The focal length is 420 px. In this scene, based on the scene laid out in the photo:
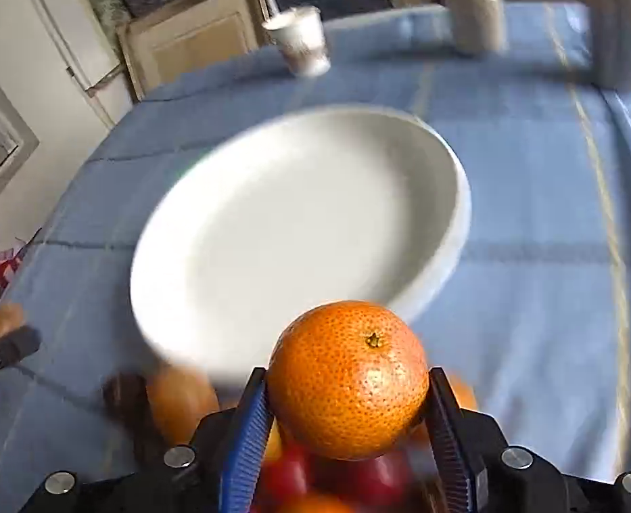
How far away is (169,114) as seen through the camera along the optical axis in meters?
0.608

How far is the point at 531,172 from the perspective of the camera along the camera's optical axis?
28.1 centimetres

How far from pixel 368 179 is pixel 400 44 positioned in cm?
29.0

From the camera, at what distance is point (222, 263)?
32.0 cm

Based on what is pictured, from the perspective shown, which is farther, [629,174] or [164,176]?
[164,176]

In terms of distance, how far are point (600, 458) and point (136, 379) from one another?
285 mm

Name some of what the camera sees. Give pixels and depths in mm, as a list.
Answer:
- can [471, 14]: 378 mm
- paper cup [301, 38]: 477 mm
- tall carton [620, 8]: 246 mm

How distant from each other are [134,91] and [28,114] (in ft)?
1.670

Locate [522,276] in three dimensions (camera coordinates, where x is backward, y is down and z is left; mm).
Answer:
(-232, 11, -126)

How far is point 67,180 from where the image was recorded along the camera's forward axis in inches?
52.70

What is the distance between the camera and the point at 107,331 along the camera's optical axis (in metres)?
0.335

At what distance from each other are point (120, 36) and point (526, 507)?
5.936ft

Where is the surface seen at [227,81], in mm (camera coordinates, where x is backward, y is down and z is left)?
(-611, -276, 143)

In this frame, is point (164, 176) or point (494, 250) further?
point (164, 176)

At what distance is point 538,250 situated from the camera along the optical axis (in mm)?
239

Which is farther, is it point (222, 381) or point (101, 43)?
point (101, 43)

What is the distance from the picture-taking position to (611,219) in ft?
0.753

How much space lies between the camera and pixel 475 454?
0.073 meters
